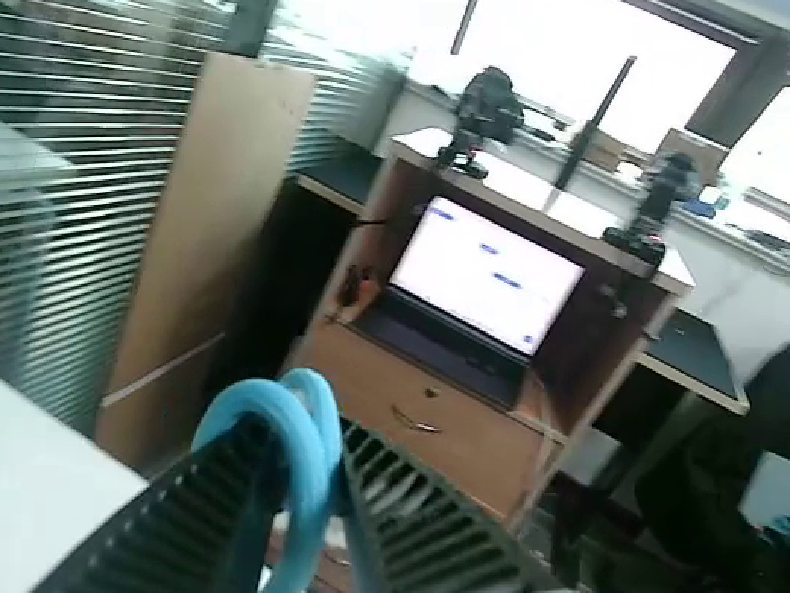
**Question:** Quick one: is the laptop at (x=470, y=303) under 0.6 meters wide?
[a] Yes [b] No
**Answer:** a

**Question:** What distance separates the laptop at (x=470, y=303) from the camera?
[a] 1.43 meters [b] 2.83 meters
**Answer:** a

